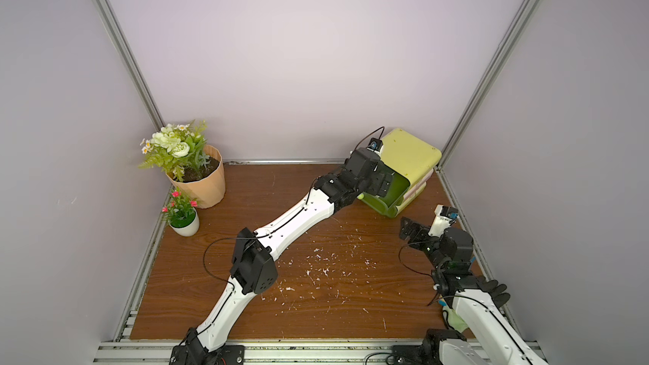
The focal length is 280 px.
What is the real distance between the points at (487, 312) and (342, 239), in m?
0.515
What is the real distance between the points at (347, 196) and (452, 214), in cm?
31.4
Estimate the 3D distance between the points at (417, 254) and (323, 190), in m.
0.341
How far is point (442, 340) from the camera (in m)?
0.638
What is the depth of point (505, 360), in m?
0.439
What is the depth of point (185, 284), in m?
0.895
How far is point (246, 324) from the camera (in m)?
0.817
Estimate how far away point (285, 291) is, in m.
0.877
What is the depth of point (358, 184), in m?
0.648
